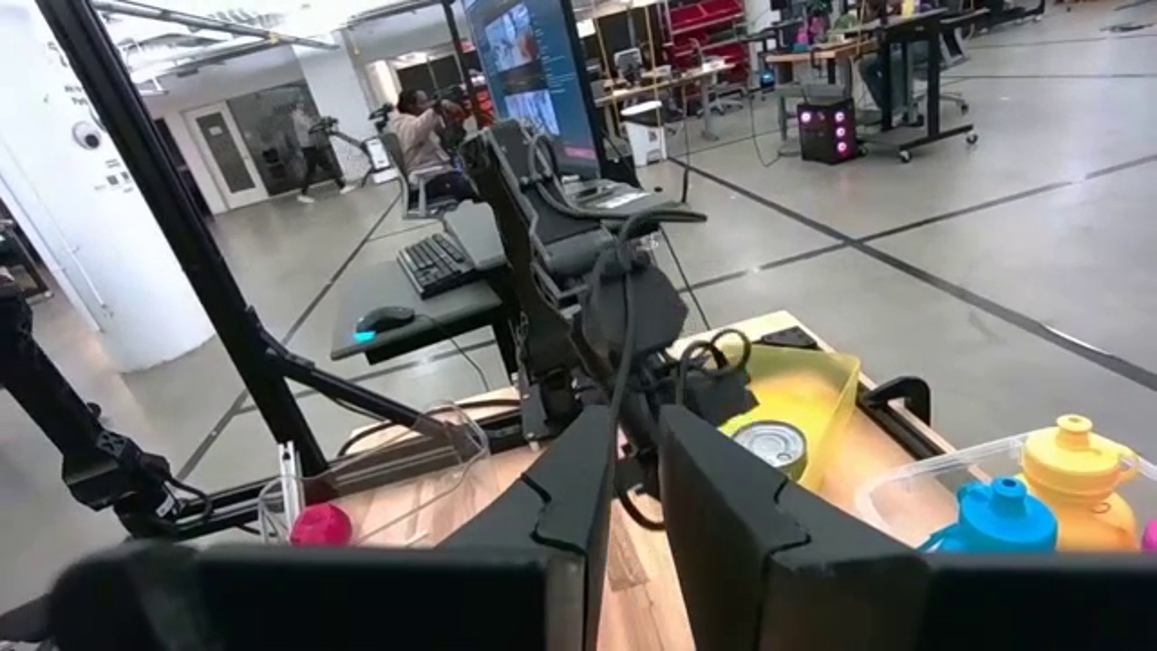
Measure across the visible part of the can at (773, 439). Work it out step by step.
True size ≈ 7.7 cm
Opposite edges: (749, 424), (806, 461)
Apparent size = √((806 - 749)² + (461 - 424)²) = 68 px
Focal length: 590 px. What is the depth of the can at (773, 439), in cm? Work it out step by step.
Depth = focal length × true size / apparent size = 590 × 7.7 / 68 = 66.8 cm
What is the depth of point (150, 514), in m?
0.82
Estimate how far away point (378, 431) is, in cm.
96.4
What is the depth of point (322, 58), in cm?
587.2
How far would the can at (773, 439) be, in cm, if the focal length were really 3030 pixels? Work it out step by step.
Depth = focal length × true size / apparent size = 3030 × 7.7 / 68 = 343.1 cm
